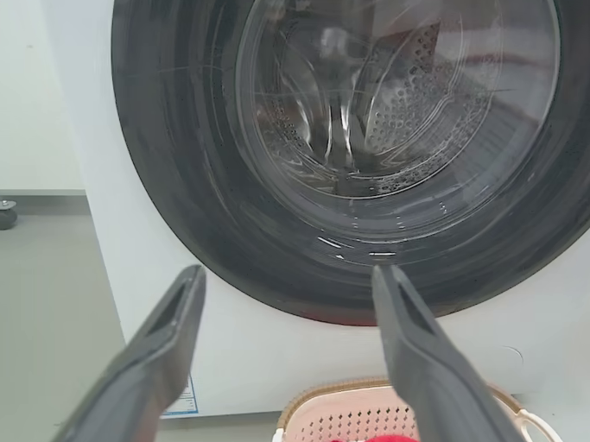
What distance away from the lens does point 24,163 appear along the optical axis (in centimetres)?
117.8

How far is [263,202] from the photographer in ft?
1.449

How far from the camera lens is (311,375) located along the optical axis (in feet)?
1.893

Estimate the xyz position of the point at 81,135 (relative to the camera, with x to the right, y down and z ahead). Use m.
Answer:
(-0.203, -0.081, 0.404)

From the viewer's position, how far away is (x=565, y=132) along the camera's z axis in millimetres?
428

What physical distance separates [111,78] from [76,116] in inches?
2.99

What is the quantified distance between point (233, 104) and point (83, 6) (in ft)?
0.472

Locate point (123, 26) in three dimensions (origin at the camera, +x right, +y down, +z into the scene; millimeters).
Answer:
(-136, -154, 343)

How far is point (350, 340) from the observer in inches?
21.63

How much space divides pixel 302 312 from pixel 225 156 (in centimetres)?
19.7

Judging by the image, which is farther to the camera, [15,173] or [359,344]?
[15,173]

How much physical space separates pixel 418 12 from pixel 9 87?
1084 millimetres

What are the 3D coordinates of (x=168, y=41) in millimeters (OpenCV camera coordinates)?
(-103, -146, 354)

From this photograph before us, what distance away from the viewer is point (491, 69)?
1.437 ft

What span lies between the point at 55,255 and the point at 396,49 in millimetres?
921

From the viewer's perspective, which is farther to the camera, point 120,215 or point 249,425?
point 249,425

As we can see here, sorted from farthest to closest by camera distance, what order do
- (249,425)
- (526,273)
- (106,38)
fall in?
(249,425) > (526,273) > (106,38)

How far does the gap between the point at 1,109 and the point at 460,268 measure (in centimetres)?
119.7

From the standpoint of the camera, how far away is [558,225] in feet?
1.501

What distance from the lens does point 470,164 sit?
0.479 meters

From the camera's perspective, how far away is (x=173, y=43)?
0.356m

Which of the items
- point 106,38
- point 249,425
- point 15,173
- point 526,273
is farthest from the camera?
point 15,173

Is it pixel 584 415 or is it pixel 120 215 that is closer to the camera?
pixel 120 215
